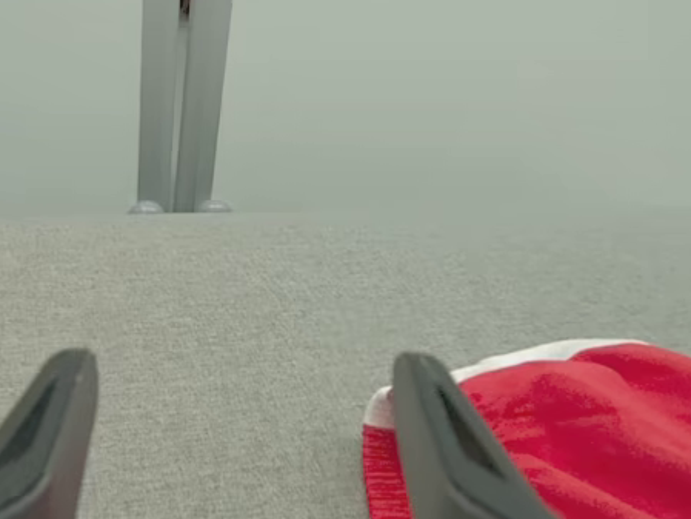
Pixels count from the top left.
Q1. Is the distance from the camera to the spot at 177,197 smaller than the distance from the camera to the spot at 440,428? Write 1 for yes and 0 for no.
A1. 0

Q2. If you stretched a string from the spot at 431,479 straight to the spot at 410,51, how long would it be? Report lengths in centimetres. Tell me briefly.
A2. ~71.3 cm

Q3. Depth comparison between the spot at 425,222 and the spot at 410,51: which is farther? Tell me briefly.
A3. The spot at 410,51, I'd say.

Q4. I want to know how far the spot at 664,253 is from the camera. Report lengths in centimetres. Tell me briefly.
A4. About 48.7 cm from the camera.

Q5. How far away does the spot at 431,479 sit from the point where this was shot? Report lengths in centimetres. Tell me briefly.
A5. 8.9 cm.

